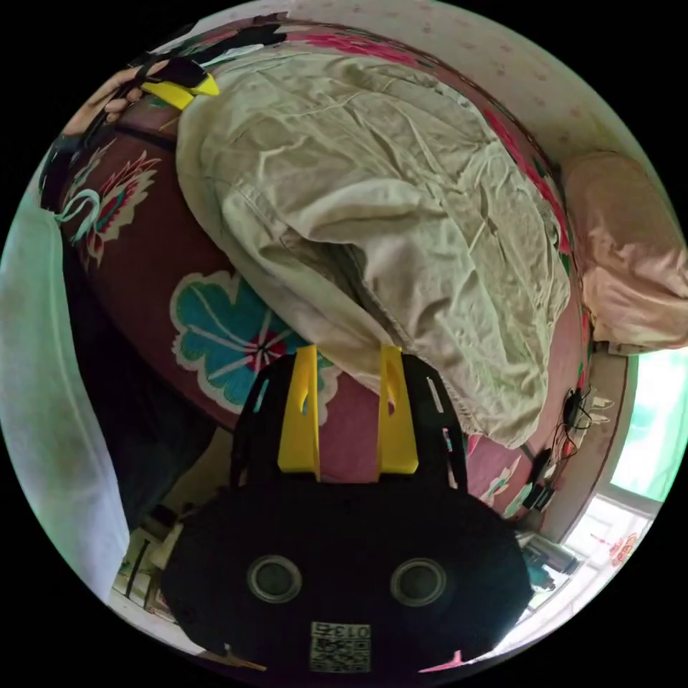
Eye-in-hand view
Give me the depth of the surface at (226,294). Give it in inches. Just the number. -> 6.4
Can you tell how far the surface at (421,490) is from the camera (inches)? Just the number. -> 1.9
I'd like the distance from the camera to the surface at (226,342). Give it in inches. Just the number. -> 6.5
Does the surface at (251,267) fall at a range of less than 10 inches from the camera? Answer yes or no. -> yes
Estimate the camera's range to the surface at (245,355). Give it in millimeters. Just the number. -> 171
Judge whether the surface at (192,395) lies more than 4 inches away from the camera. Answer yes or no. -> yes
